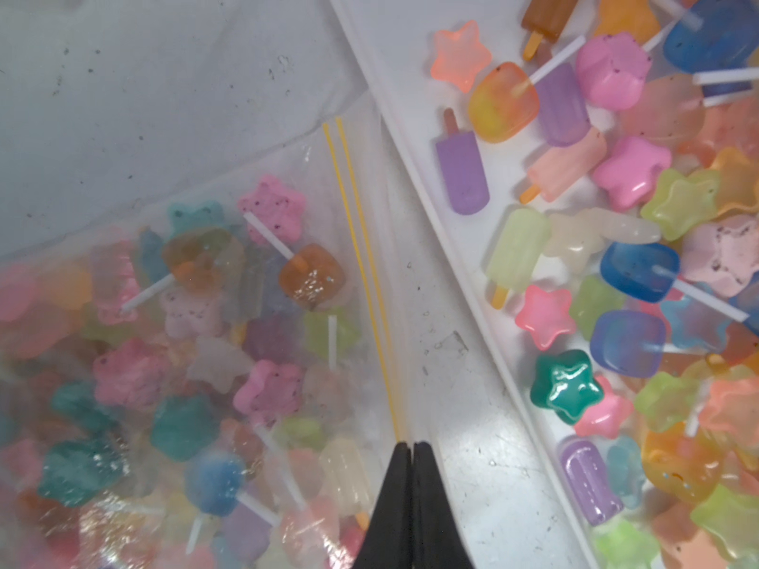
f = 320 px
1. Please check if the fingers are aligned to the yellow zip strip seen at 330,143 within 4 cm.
no
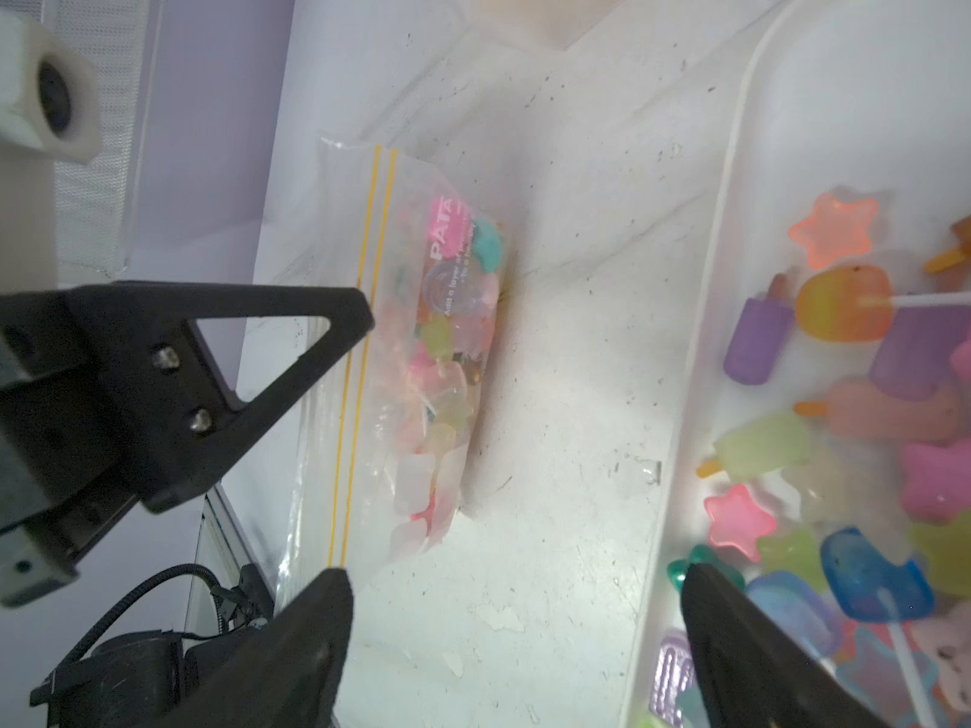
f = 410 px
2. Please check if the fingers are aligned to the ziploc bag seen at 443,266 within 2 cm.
no
